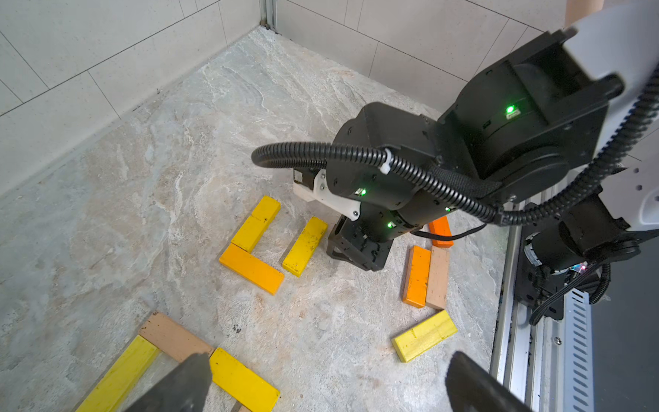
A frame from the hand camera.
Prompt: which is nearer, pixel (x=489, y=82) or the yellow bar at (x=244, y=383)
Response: pixel (x=489, y=82)

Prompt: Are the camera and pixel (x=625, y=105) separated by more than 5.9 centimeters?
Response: yes

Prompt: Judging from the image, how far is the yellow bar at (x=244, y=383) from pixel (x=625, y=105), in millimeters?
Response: 376

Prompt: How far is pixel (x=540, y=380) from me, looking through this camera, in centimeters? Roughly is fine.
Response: 33

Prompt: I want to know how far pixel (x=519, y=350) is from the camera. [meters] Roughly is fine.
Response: 0.34

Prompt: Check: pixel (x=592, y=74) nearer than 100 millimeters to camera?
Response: no

